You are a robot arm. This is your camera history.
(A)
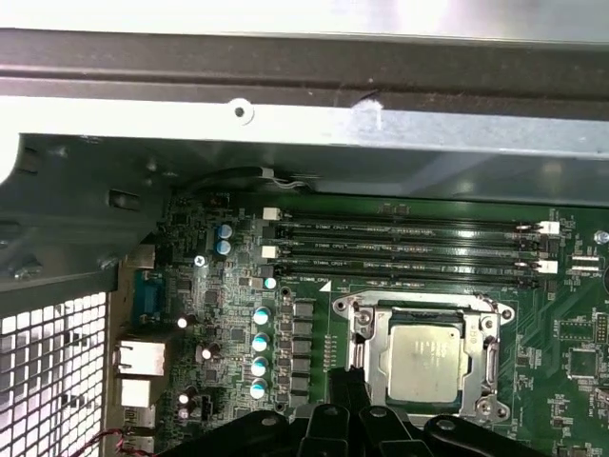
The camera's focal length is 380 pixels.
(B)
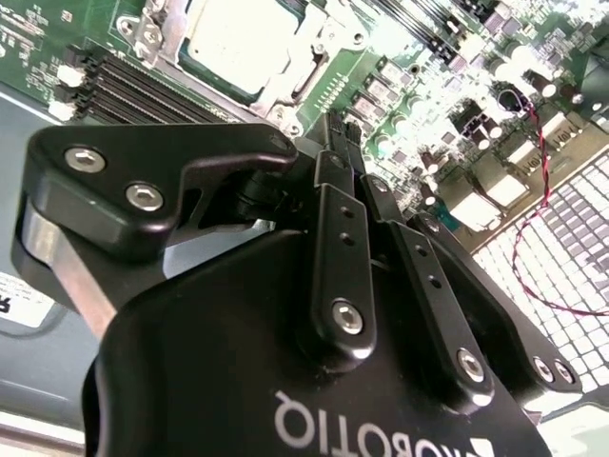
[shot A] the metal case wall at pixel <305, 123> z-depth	68 mm
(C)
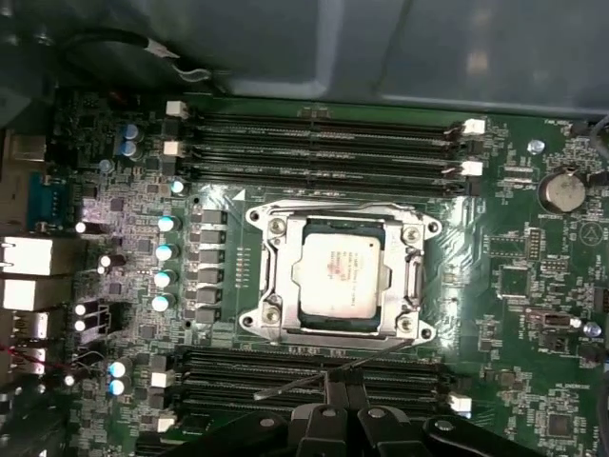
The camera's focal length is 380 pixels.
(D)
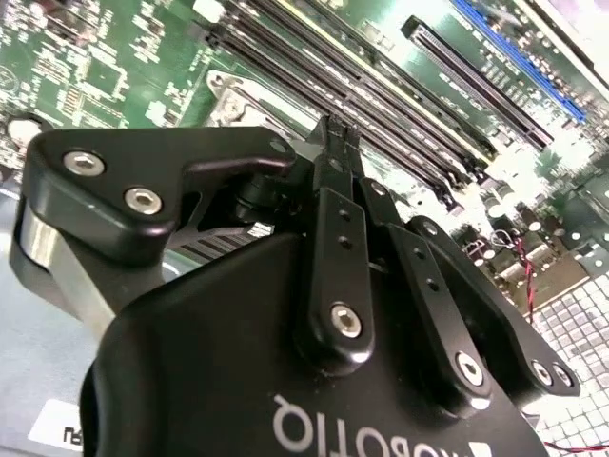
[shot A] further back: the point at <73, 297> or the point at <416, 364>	The point at <416, 364>
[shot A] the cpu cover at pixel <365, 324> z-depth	208 mm
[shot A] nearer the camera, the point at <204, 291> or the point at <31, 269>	The point at <31, 269>
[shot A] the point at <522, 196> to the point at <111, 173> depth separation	69 mm
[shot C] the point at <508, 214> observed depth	198 mm
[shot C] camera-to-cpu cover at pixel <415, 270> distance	193 mm
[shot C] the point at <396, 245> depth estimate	191 mm
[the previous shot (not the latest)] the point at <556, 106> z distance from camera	190 mm
